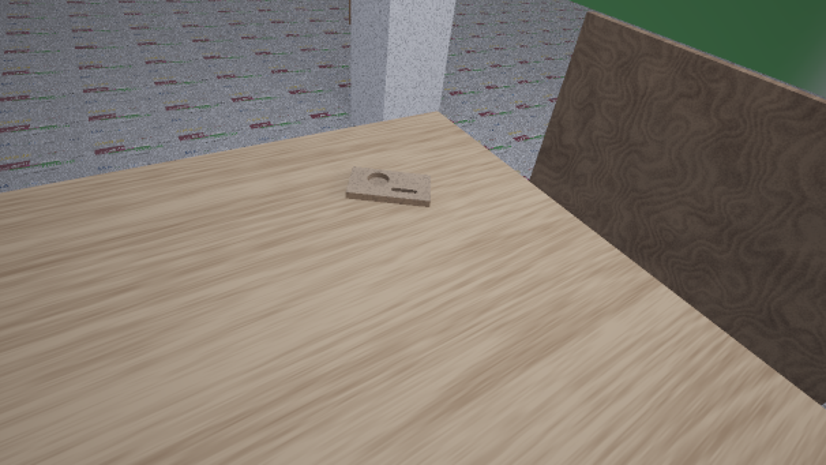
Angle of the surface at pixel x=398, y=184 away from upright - 88 degrees
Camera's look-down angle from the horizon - 42 degrees
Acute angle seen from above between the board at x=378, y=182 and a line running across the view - 2 degrees
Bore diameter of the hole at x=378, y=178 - 0.027 m
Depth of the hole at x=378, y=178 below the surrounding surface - 0.007 m
